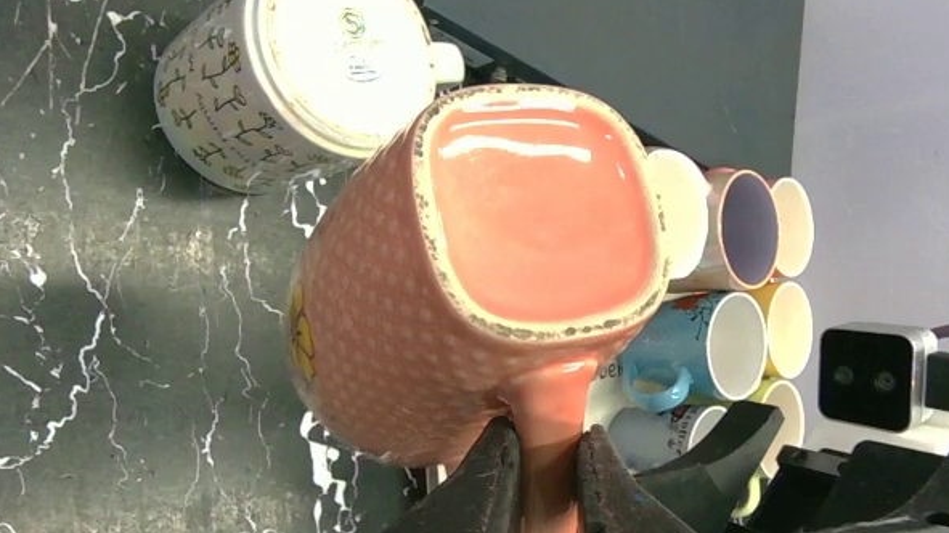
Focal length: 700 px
Would pulling the handle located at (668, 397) to the left bring it closer to the centre of the photo?
Yes
Would a small pan to the left move the blue mug closer to the edge of the picture?
Yes
If this photo were printed and then turned round through a half circle, which side would the handle be on, left or right?
Left
To get the blue mug centred in the shot as soon as possible, should the camera turn right or left?
Right
